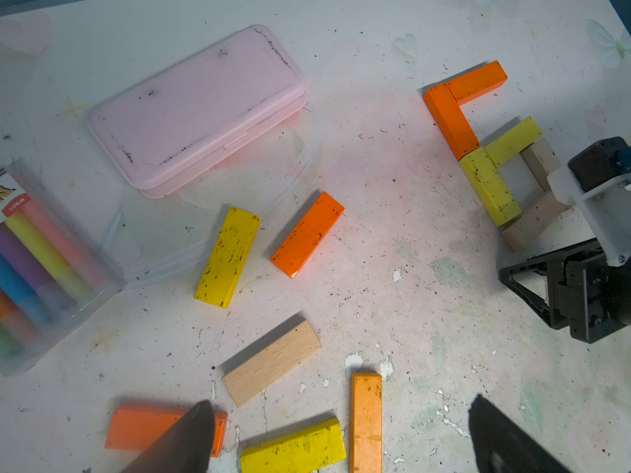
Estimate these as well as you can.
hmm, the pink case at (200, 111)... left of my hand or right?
Left.
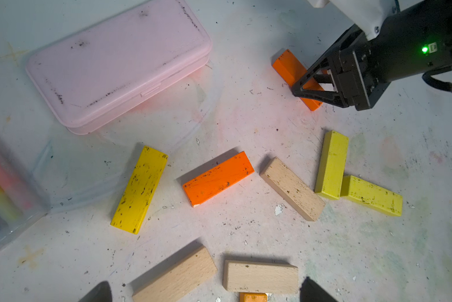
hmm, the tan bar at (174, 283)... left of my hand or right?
Left.
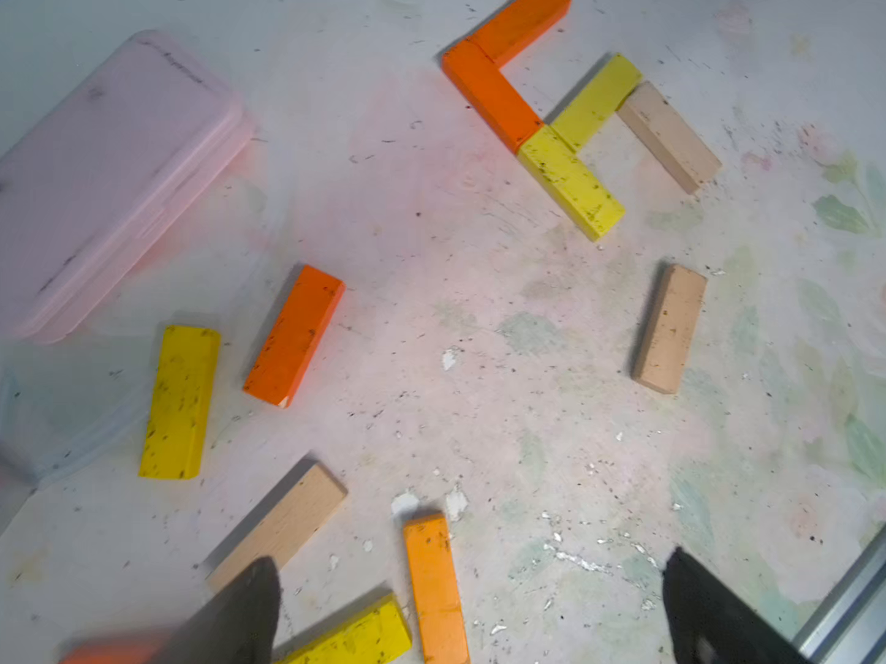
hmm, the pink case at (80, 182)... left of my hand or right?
Left.
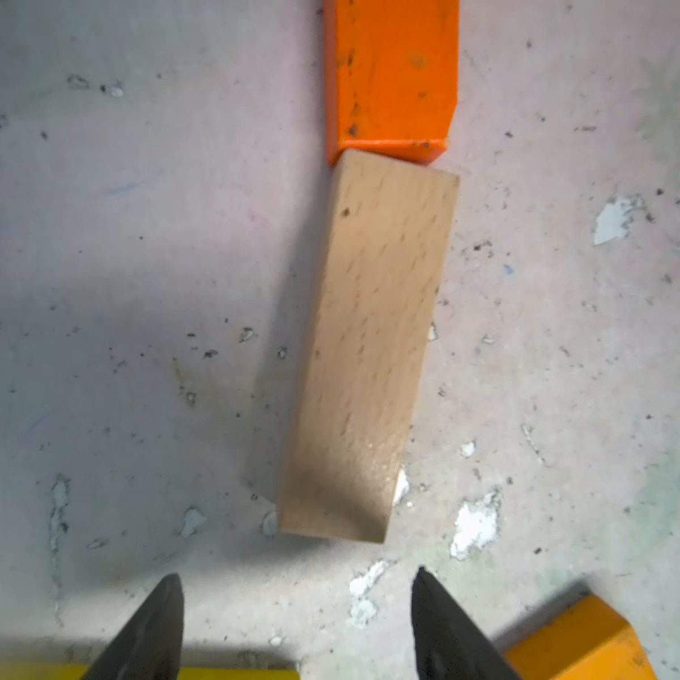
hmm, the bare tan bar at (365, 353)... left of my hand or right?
Right.
